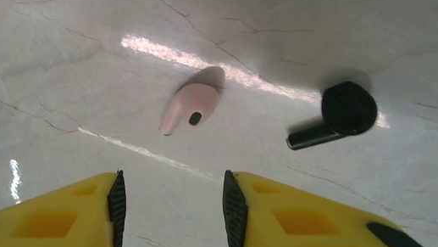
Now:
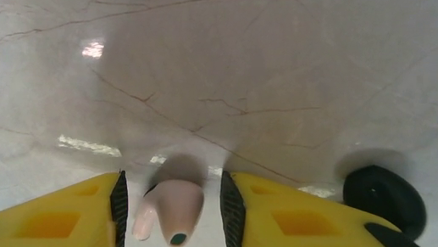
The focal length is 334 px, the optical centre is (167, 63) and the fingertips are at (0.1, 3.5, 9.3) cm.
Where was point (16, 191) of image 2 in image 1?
[76, 89]
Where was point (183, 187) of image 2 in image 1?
[204, 89]
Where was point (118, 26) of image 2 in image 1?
out of view
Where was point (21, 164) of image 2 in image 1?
[85, 65]
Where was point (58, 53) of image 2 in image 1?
out of view
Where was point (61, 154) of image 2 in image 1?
[117, 58]
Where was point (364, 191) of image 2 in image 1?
[337, 102]
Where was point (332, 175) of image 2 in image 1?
[315, 88]
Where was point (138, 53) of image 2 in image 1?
out of view
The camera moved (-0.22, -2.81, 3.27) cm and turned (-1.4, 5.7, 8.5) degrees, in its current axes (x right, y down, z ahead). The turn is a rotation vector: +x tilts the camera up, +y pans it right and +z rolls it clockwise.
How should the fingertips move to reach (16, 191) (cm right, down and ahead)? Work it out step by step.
Same point in image 1: (76, 89)
Lens distortion: small
With the camera's turn undone = (76, 89) rotated by (1.4, -5.7, -8.5) degrees = (44, 98)
Shift in y = 98 − 191 = -93 px
Pixels from centre = 98 − 63 = 35 px
Depth = (focal length × move down − pixels from centre × move ahead) / shift = (334 × (-2.81) − 35 × 3.27) / (-93) = (-938.54 − 114.45) / (-93) = -1052.99 / (-93) = 11.3 cm
Right of the camera = (x − centre x) × depth / focal length = (16 − 167) × 11.3 / 334 = -5.1 cm
Down from the camera = (y − centre y) × depth / focal length = (191 − 63) × 11.3 / 334 = 4.3 cm
Offset = (right, down, depth) − fingertips = (-5.1, 4.3, 11.3) − (0.1, 3.5, 9.3) = (-5.2, 0.8, 2.0) cm
Between the fingers? no
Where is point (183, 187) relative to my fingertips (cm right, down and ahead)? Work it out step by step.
Same point in image 1: (204, 89)
Lens distortion: small
With the camera's turn undone = (204, 89) rotated by (1.4, -5.7, -8.5) degrees = (174, 77)
Shift in y = 77 − 187 = -110 px
Pixels from centre = 77 − 63 = 14 px
Depth = (focal length × move down − pixels from centre × move ahead) / shift = (334 × (-2.81) − 14 × 3.27) / (-110) = (-938.54 − 45.78) / (-110) = -984.32 / (-110) = 8.9 cm
Right of the camera = (x − centre x) × depth / focal length = (183 − 167) × 8.9 / 334 = 0.4 cm
Down from the camera = (y − centre y) × depth / focal length = (187 − 63) × 8.9 / 334 = 3.3 cm
Offset = (right, down, depth) − fingertips = (0.4, 3.3, 8.9) − (0.1, 3.5, 9.3) = (0.3, -0.2, -0.4) cm
Between the fingers? yes
